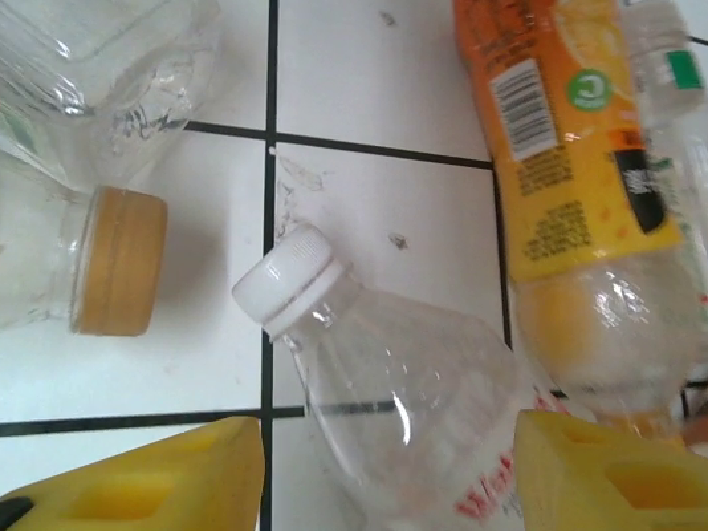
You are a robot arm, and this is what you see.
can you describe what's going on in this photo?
several plastic bottles are lying on a white tiled floor with dark grout lines. two yellow gripper fingers reach in from the bottom corners, on either side of a clear bottle with red lettering. the bottles around it are mostly clear too, and one has a bright orange and yellow label.

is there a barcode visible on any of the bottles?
yes, there is

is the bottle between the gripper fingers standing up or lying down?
lying on its side

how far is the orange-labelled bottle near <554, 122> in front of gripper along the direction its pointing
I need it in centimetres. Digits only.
11.7

